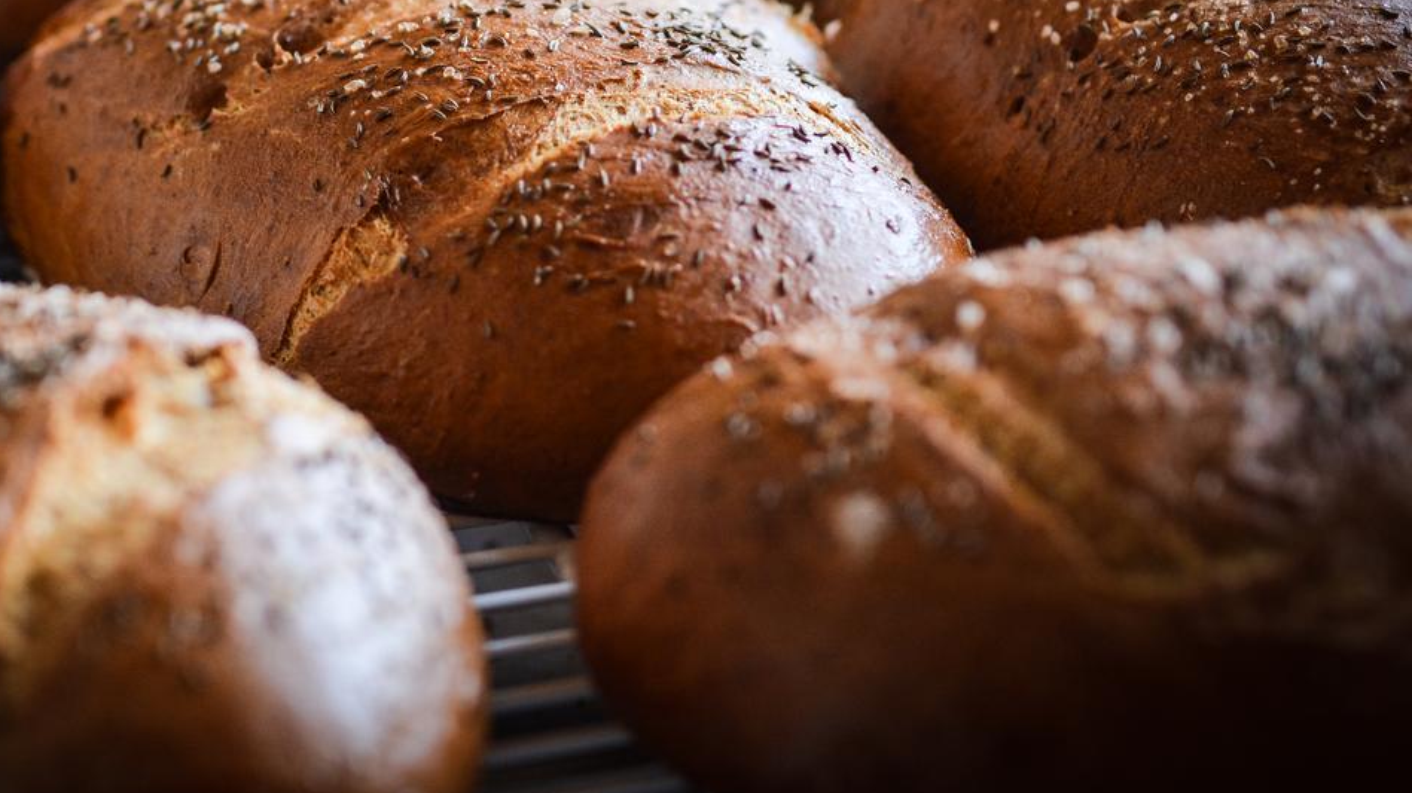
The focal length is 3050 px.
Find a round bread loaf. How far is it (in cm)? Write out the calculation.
Location: (460, 179)
Opposite edges: (3, 118), (963, 240)
Span in the image = √((963 - 3)² + (240 - 118)²) = 968 px
Physical span ≈ 20.0 cm
Distance from the camera = focal length · physical span / span in the image = 3050 · 20.0 / 968 = 63.0 cm
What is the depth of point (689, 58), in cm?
64.3
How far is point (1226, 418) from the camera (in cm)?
51.2
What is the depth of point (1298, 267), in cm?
53.6
